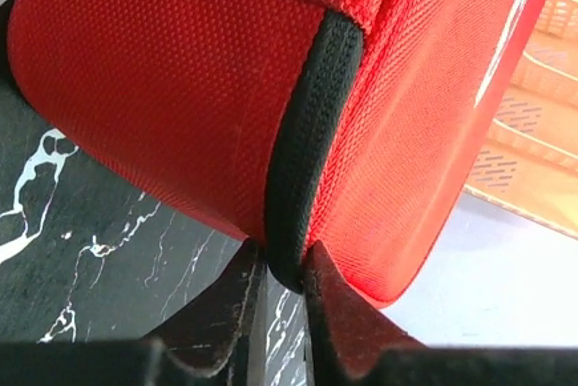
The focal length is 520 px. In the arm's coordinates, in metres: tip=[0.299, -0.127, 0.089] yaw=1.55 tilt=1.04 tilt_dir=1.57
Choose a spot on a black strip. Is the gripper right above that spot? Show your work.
Black strip: pixel (310, 120)
Where the gripper would land: (87, 147)
Gap right in the picture ~ -0.003 m
Gap up in the picture ~ 0.056 m
Picture right, in the arm's axes = (cos(yaw), sin(yaw)) = (cos(1.55), sin(1.55)) = (0.021, 1.000)
Picture up, in the arm's axes = (-sin(yaw), cos(yaw)) = (-1.000, 0.021)
Move = gap right * picture right + gap up * picture up = -0.003 * (0.021, 1.000) + 0.056 * (-1.000, 0.021) = (-0.056, -0.002) m
Goal = tip + move = (0.299, -0.127) + (-0.056, -0.002) = (0.243, -0.129) m
Length of the move = sqrt((-0.056)**2 + (-0.002)**2) = 0.056 m
Lined up (within 0.02 m)? 0.056 >= 0.02, so no
